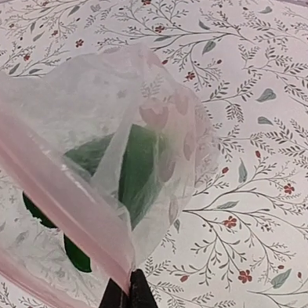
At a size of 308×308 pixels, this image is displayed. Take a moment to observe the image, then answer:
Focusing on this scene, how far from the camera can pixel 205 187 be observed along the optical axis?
346mm

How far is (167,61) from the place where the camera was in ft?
1.307

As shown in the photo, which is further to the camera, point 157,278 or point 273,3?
point 273,3

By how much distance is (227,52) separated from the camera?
38.4 cm

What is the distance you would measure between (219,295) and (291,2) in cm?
49.0

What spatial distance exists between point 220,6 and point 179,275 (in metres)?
0.426

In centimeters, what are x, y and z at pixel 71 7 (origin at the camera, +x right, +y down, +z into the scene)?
(-16.2, -29.9, 46.9)

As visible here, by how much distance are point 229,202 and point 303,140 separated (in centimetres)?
13.8

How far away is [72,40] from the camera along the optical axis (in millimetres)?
445

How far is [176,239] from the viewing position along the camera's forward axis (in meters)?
0.338

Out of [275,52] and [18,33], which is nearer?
[275,52]

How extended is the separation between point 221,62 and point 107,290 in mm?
374

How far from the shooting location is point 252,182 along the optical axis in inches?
13.25

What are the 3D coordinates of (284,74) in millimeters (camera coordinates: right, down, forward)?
(200, -116, 360)

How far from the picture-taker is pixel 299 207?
12.49 inches

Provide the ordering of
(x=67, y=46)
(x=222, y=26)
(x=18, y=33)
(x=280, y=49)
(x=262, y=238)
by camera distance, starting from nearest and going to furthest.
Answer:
1. (x=262, y=238)
2. (x=280, y=49)
3. (x=222, y=26)
4. (x=67, y=46)
5. (x=18, y=33)

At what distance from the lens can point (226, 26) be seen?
0.395 m
